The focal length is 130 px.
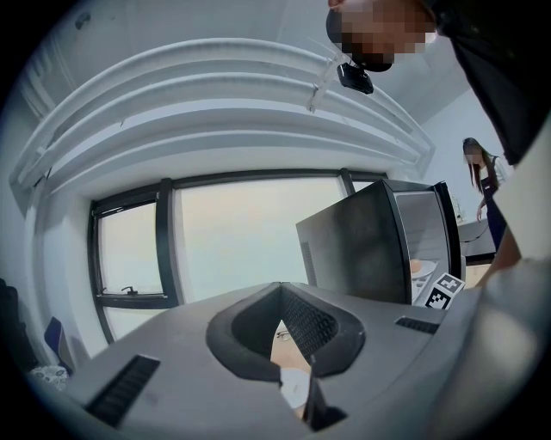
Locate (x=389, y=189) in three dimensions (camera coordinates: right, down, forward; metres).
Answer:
(0.169, -0.046, 0.159)

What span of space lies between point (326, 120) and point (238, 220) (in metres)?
1.07

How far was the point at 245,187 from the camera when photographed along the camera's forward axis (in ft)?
3.33

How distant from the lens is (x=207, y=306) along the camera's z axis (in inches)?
2.63

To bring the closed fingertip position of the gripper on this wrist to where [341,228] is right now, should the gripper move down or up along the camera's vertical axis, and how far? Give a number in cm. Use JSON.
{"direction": "up", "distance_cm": 3.6}

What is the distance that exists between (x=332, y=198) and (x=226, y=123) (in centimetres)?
109.7

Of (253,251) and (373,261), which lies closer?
(373,261)

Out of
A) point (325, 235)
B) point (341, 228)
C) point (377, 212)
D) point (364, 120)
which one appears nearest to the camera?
point (377, 212)

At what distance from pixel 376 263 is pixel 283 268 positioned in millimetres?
817

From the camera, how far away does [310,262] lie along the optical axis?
40.4cm

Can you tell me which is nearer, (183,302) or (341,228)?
(341,228)

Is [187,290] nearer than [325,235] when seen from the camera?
No

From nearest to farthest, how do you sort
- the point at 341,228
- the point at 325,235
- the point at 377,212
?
1. the point at 377,212
2. the point at 341,228
3. the point at 325,235

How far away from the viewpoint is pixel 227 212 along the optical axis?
36.90 inches

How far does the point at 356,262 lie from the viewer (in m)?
0.22

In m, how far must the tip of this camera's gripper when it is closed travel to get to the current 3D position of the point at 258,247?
0.84

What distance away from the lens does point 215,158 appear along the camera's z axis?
30.60 inches

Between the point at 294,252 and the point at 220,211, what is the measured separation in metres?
0.63

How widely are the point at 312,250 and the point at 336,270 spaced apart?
0.367ft

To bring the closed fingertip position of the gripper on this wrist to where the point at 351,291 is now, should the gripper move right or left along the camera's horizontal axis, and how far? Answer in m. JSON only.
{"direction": "right", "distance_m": 0.150}

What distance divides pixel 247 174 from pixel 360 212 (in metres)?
0.96

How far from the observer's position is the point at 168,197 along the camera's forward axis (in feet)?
2.54

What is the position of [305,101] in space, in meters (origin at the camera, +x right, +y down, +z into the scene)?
(0.176, -0.762, 0.656)

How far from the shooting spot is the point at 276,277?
2.978 ft

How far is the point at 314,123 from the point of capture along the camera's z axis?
0.89 metres

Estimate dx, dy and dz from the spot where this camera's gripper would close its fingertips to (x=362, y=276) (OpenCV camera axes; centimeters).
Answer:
(15.2, 5.3, 9.9)

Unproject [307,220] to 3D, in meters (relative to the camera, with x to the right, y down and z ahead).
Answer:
(0.091, 0.001, 0.391)
